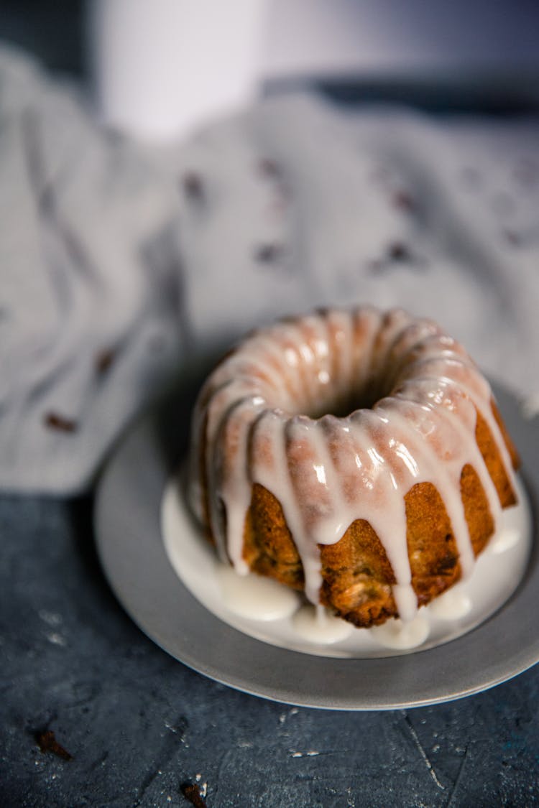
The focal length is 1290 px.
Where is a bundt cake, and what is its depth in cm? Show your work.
Location: (351, 460)
Endpoints: (195, 405), (499, 514)
Size in the image = sqrt((499 - 195)**2 + (514 - 405)**2) = 323 px
True size ~ 15.5 cm
Depth = focal length * true size / size in the image = 1290 * 15.5 / 323 = 61.9 cm
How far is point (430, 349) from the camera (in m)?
0.654
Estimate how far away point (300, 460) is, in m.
0.601
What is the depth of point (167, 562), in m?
0.652
